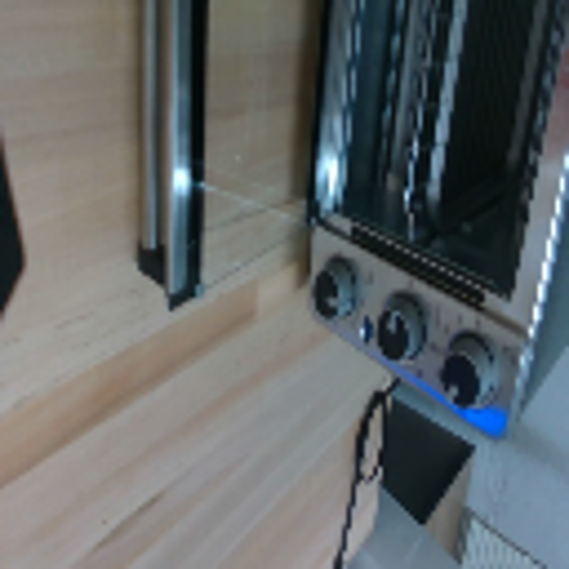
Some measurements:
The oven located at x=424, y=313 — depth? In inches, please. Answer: It's about 17.5in away.
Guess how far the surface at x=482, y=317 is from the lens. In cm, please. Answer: Looks like 41.4cm.
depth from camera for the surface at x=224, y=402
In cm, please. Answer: Close to 49.2cm.
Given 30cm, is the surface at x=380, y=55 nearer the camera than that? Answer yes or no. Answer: No
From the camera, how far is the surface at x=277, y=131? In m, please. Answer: Estimated at 0.457m.
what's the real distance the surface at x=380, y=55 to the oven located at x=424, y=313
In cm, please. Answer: That's roughly 18.1cm.
